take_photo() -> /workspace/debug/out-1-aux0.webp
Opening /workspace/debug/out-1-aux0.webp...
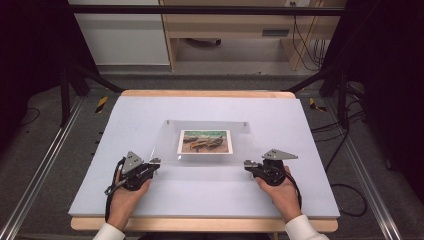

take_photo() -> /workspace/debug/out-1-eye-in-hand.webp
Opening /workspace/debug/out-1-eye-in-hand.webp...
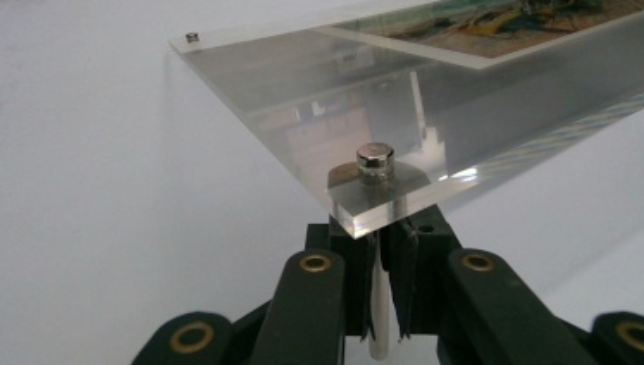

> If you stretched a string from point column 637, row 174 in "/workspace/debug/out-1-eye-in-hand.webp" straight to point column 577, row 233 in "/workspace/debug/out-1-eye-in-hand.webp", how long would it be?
5.9 cm
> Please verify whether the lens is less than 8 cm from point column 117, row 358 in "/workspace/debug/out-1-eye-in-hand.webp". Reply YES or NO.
NO
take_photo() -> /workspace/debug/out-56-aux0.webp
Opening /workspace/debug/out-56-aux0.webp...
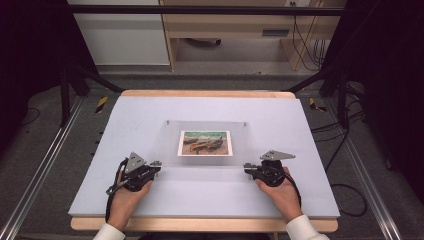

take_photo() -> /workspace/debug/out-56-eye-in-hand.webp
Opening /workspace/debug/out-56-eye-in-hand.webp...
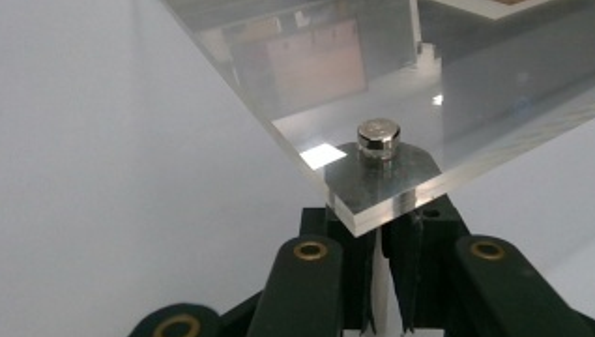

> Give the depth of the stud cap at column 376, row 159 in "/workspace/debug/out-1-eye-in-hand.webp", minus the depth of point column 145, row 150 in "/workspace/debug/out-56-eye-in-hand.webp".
-8.0 cm
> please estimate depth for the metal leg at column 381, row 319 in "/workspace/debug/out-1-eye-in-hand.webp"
9.3 cm
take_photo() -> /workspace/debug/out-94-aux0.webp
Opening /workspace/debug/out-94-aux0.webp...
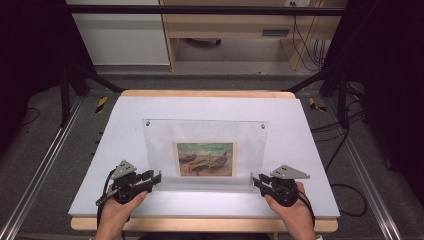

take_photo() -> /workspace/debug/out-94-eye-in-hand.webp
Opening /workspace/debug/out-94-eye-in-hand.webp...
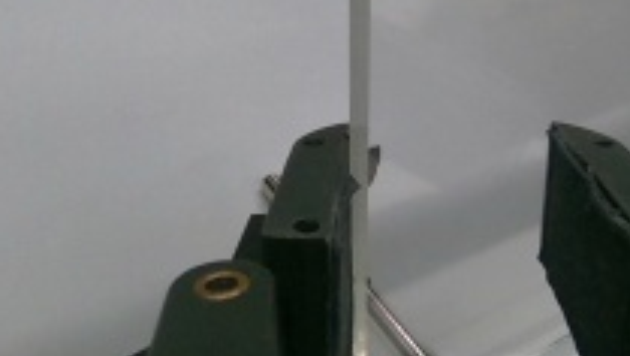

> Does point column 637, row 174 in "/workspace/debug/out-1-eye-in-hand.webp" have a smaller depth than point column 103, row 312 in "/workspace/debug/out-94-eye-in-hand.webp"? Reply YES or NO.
NO
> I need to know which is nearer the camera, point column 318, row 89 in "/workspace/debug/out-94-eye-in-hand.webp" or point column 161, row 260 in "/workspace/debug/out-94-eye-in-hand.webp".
Point column 161, row 260 in "/workspace/debug/out-94-eye-in-hand.webp"
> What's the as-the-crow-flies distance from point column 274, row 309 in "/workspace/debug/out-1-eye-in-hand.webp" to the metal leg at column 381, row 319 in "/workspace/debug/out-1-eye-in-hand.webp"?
4.2 cm
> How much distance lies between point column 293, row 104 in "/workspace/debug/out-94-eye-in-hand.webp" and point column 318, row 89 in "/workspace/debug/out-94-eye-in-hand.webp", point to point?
0.9 cm
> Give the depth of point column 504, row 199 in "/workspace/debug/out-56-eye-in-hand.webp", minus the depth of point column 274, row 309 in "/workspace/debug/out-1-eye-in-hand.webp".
8.4 cm
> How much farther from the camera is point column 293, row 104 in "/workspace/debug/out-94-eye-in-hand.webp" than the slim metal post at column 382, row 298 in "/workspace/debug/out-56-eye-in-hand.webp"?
9.2 cm
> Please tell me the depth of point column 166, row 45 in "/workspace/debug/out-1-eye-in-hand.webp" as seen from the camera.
26.1 cm
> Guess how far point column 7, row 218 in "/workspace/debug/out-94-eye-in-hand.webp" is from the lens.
15.5 cm
